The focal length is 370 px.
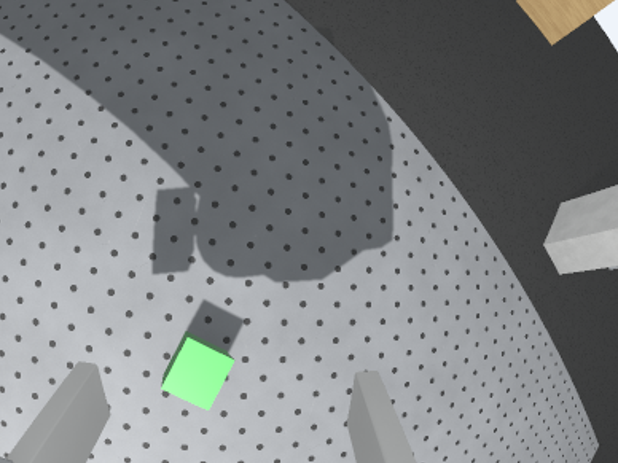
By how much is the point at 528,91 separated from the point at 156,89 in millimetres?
2080

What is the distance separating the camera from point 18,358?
0.173 meters

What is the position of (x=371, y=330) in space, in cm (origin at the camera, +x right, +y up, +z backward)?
(4.6, -7.1, -26.0)

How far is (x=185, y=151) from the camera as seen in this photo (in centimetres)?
23.4

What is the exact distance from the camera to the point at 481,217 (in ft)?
4.525

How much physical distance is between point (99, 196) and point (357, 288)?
0.186 m

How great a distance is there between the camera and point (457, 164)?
1.380 metres

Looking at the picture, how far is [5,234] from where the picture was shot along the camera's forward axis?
0.598 feet

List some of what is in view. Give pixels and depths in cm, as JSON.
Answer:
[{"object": "block", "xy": [196, 371], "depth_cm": 18.1}]

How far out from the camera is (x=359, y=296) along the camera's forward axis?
260 millimetres

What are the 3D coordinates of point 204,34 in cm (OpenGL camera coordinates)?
(-7.8, 15.6, -25.4)

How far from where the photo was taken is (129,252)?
212 millimetres

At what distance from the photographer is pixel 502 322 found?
30.8 cm
